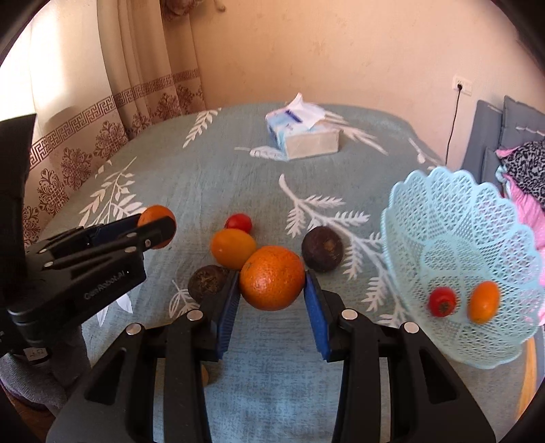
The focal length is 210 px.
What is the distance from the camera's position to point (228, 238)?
185 mm

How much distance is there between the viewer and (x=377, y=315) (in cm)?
14.7

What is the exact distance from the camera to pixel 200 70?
34.01 inches

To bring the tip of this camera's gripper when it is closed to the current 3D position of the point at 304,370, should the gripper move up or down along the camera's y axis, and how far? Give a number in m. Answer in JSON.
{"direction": "down", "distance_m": 0.072}

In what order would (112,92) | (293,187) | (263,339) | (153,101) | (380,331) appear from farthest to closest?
(153,101) > (112,92) > (293,187) > (263,339) > (380,331)

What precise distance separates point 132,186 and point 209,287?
283 millimetres

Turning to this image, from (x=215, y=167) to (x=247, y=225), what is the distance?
15.8cm

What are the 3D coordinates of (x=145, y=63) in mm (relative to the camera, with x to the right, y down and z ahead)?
(-465, -597, 502)

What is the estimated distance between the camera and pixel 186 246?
0.723 feet

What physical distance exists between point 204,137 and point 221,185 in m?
0.192

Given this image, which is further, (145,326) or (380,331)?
(145,326)

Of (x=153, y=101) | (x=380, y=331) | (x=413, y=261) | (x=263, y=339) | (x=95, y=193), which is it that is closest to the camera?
(x=380, y=331)

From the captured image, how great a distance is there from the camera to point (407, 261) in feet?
0.549

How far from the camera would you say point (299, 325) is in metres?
0.153

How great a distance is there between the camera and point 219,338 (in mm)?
70

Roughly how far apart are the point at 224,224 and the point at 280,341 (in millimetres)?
142

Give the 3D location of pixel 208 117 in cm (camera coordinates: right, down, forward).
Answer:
(-15.5, -26.8, 46.5)

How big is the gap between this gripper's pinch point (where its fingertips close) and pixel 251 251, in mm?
60

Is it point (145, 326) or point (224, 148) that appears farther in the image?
point (224, 148)

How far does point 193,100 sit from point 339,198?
1040 mm

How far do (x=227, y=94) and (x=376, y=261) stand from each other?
3.687 ft

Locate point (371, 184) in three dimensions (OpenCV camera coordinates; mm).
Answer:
(140, -53, 261)

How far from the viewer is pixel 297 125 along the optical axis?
0.297m

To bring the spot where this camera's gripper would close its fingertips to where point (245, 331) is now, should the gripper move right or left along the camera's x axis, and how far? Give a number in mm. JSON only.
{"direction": "left", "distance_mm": 21}

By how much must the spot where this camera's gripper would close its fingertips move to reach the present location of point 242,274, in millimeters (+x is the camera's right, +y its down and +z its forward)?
(-17, -8, -15)

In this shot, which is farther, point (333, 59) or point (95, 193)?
point (333, 59)

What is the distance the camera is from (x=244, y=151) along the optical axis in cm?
34.8
